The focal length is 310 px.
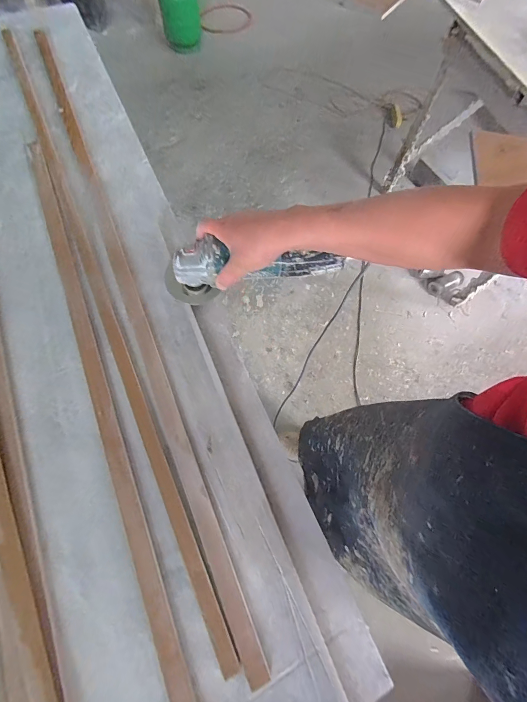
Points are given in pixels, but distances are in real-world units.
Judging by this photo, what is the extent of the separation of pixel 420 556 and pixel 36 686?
1.427 feet

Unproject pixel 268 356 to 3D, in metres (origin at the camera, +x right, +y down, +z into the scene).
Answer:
(0.026, 0.030, 1.428)

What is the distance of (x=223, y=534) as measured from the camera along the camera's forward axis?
1.303 feet

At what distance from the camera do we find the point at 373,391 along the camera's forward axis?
1395mm

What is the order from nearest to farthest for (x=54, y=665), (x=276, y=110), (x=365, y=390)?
(x=54, y=665) < (x=365, y=390) < (x=276, y=110)

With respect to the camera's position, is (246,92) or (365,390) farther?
(246,92)

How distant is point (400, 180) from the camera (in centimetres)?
181.0

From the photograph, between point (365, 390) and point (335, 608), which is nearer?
point (335, 608)

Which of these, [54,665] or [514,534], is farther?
[54,665]

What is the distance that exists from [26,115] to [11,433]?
2.118 ft

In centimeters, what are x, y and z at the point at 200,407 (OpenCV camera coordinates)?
(-9.3, 8.4, 45.2)

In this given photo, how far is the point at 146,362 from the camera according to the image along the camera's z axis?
18.61 inches

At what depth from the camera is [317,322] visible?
4.958 feet

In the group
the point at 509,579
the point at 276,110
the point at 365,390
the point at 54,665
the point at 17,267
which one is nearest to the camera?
the point at 509,579

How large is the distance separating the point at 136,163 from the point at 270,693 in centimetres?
85.5

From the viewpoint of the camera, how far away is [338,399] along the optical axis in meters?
1.37

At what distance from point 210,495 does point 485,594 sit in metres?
0.31

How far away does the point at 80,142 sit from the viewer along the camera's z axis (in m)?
0.63

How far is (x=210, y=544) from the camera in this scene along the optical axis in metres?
0.39

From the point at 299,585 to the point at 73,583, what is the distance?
0.28 meters

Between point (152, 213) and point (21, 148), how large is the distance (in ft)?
0.98

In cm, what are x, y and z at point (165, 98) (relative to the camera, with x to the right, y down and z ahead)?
(-66.9, -172.0, 214.7)

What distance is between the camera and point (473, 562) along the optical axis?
0.738 ft
